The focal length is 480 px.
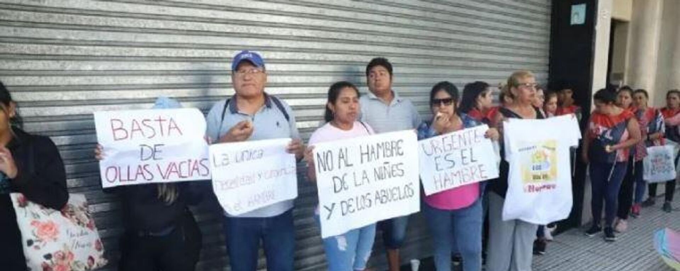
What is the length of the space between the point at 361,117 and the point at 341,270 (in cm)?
114

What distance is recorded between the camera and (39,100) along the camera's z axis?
2.59 metres

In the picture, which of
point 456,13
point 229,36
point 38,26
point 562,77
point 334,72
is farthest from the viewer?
point 562,77

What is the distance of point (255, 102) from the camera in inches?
114

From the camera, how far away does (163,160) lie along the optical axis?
257 cm

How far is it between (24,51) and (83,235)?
3.39 ft

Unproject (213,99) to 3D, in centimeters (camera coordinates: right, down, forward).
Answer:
(-85, -25, 324)

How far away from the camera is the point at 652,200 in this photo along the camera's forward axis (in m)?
7.20

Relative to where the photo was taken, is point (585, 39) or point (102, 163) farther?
point (585, 39)

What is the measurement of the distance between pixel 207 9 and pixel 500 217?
2.59 metres

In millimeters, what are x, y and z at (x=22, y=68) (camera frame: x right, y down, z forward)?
(-1672, -352, 2529)

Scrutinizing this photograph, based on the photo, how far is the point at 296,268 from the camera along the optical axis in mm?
3848

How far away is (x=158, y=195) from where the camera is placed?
257 cm

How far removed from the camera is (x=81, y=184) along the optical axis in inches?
109

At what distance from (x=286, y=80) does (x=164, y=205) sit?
4.60ft

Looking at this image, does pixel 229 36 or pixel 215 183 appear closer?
pixel 215 183

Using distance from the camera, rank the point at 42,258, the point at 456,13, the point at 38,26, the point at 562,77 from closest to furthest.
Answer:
the point at 42,258 → the point at 38,26 → the point at 456,13 → the point at 562,77

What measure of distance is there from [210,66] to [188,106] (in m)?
0.30

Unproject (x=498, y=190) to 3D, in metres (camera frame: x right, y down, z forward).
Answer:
(1.19, 0.42, 3.62)

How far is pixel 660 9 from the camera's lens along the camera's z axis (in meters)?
8.66

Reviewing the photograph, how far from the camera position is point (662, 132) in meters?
6.50

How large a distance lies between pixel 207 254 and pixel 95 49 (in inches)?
59.4
